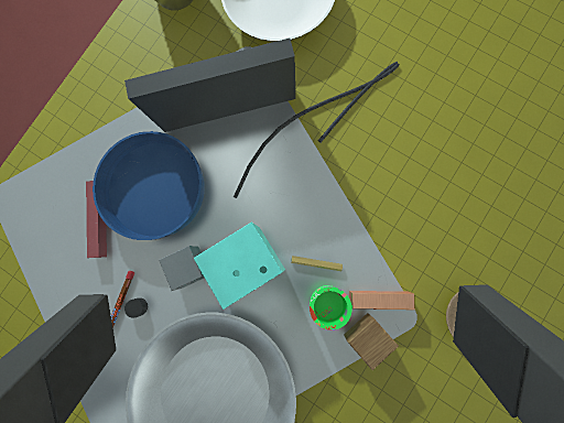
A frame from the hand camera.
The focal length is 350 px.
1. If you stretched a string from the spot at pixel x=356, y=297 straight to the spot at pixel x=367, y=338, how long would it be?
~46 millimetres
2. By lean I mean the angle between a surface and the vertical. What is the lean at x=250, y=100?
~0 deg
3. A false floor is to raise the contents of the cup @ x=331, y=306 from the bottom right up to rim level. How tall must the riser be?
~31 millimetres
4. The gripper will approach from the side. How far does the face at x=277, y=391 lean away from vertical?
~61 deg
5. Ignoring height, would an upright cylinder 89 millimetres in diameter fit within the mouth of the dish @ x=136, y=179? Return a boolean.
true
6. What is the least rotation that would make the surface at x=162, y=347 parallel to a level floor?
~34 deg
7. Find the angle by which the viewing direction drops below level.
~82 deg
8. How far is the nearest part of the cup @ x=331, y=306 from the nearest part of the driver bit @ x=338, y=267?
~19 millimetres
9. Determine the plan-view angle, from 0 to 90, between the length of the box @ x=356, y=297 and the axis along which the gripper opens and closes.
~2 deg
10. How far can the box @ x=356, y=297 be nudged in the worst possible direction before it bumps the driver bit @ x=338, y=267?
~26 millimetres
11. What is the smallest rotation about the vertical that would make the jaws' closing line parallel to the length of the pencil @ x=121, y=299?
~69 deg
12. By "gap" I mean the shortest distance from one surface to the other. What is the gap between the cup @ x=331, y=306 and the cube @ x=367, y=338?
~15 millimetres
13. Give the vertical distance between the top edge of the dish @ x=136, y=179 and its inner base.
~27 millimetres
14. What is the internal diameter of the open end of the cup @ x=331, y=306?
~39 millimetres
